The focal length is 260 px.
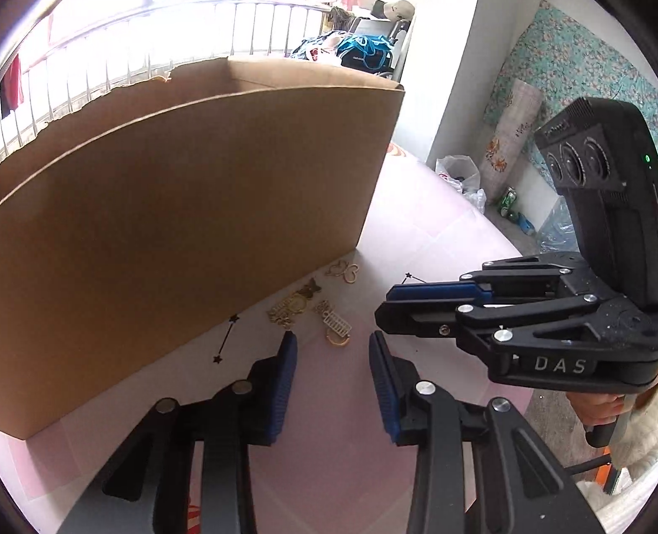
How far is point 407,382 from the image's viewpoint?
3.25 inches

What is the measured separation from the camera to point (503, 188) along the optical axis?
109.7 cm

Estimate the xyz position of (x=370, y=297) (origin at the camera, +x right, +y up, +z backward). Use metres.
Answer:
(0.029, -0.021, -0.172)

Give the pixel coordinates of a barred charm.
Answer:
[336, 326]

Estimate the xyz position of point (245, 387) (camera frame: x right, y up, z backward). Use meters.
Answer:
(-0.028, -0.040, -0.075)

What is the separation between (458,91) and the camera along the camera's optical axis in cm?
79.8

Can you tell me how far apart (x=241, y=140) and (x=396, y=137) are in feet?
4.069

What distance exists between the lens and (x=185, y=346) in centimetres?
13.0

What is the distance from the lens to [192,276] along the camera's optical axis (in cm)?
10.1

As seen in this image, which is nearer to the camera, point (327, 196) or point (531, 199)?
point (327, 196)

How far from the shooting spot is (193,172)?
7.0cm

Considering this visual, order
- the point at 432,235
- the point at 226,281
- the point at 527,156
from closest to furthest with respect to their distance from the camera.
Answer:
the point at 226,281, the point at 432,235, the point at 527,156

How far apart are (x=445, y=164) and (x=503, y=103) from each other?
0.543m

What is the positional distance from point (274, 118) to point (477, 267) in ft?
0.697

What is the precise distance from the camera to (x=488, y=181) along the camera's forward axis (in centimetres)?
106.9

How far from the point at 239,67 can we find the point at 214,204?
0.193 m

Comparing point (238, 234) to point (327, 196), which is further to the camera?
point (327, 196)

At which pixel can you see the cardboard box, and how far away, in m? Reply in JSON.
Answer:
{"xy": [182, 214], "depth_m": 0.079}

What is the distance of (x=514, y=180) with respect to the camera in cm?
107.0
